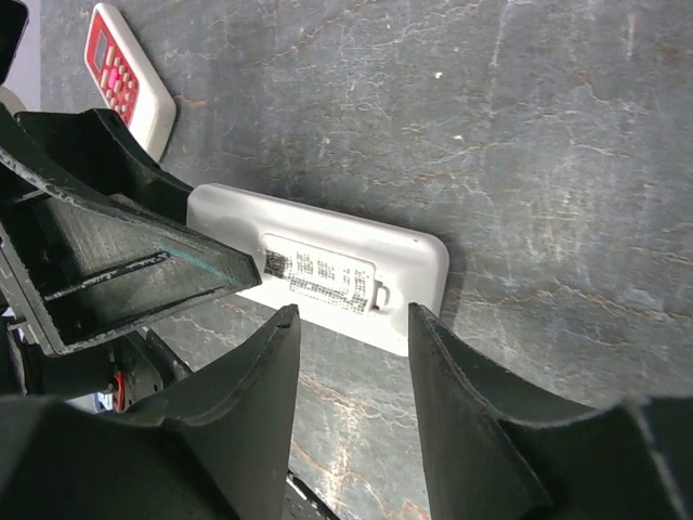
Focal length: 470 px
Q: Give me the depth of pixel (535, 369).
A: 16.2 centimetres
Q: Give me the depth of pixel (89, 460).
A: 3.8 centimetres
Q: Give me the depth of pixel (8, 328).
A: 34.8 centimetres
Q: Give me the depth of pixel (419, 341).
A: 11.8 centimetres
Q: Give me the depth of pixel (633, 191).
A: 13.7 centimetres
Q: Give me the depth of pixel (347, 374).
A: 22.7 centimetres
